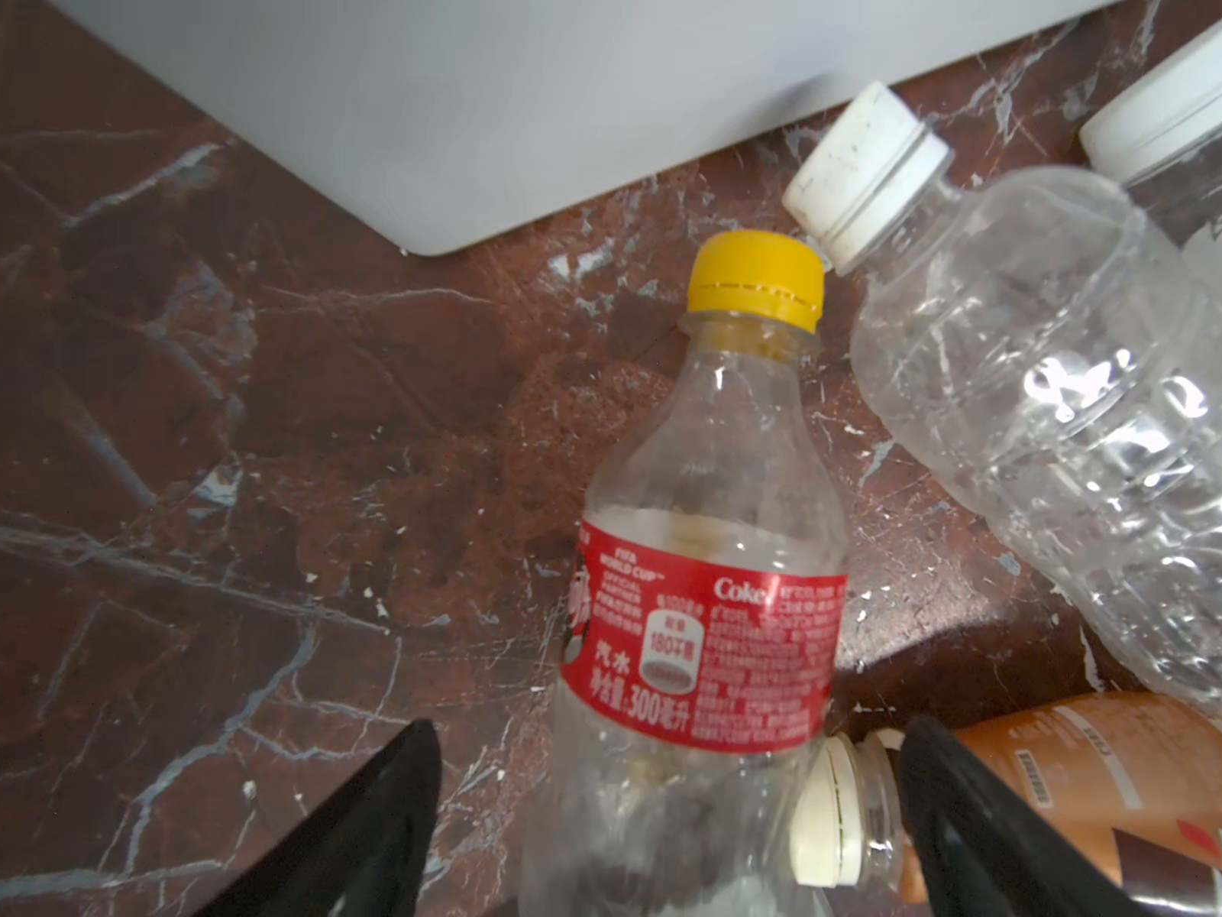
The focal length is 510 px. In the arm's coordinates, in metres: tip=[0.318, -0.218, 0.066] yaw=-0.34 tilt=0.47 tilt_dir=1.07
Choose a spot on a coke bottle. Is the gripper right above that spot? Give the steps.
Coke bottle: at (703, 636)
Where the gripper would land: (668, 754)
Gap right in the picture ≈ 0.006 m
Gap up in the picture ≈ 0.021 m
Picture right, in the arm's axes = (cos(yaw), sin(yaw)) = (cos(-0.34), sin(-0.34)) = (0.943, -0.333)
Picture up, in the arm's axes = (-sin(yaw), cos(yaw)) = (0.333, 0.943)
Move = gap right × picture right + gap up × picture up = 0.006 × (0.943, -0.333) + 0.021 × (0.333, 0.943) = (0.013, 0.018) m
Target = tip + move = (0.318, -0.218) + (0.013, 0.018) = (0.331, -0.200) m
Length of the move = √(0.013² + 0.018²) = 0.022 m
Lined up (within 0.02 m)? 0.022 ≥ 0.02, so no
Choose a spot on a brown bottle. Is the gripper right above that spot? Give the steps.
Brown bottle: at (1181, 785)
Where the gripper would land: (668, 754)
Gap right in the picture ≈ 0.118 m
Gap up in the picture ≈ -0.020 m
Picture right, in the arm's axes = (cos(yaw), sin(yaw)) = (cos(-0.34), sin(-0.34)) = (0.943, -0.333)
Picture up, in the arm's axes = (-sin(yaw), cos(yaw)) = (0.333, 0.943)
Move = gap right × picture right + gap up × picture up = 0.118 × (0.943, -0.333) + (-0.020) × (0.333, 0.943) = (0.105, -0.058) m
Target = tip + move = (0.318, -0.218) + (0.105, -0.058) = (0.423, -0.276) m
Length of the move = √(0.105² + (-0.058)²) = 0.120 m
Lined up (within 0.02 m)? 0.120 ≥ 0.02, so no
